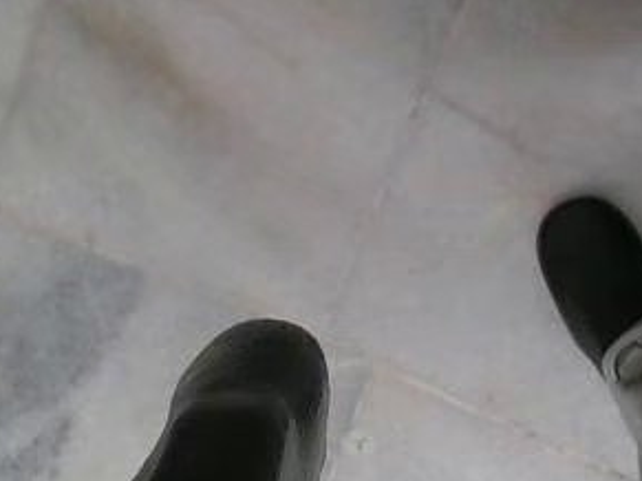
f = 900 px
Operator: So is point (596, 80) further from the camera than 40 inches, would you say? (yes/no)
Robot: No
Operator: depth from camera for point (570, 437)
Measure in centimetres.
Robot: Approximately 62.4 centimetres.
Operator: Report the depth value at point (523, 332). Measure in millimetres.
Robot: About 622 millimetres from the camera.
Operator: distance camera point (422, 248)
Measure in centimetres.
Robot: Approximately 63.0 centimetres.
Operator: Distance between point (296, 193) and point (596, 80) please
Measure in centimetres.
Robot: 22.4 centimetres or so.
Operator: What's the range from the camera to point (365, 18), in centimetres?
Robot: 61.8 centimetres, roughly.
